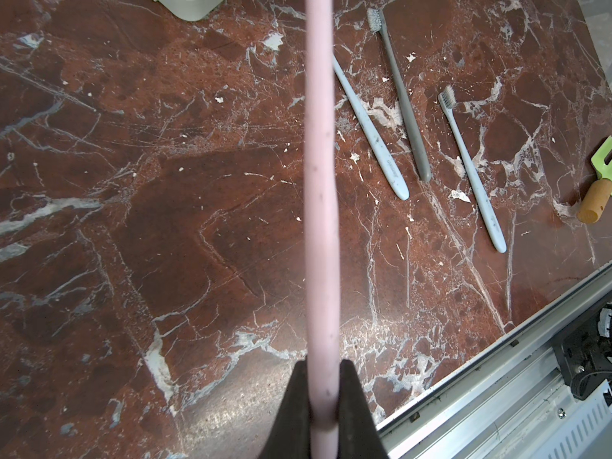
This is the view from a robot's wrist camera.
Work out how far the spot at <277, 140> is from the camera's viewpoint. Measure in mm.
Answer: 230 mm
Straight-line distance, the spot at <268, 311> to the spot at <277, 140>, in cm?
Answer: 13.7 cm
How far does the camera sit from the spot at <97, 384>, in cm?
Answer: 17.6 cm
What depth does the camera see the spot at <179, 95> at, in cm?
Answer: 21.4 cm
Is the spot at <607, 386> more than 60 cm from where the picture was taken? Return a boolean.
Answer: false
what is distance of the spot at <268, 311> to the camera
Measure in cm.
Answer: 20.8 cm
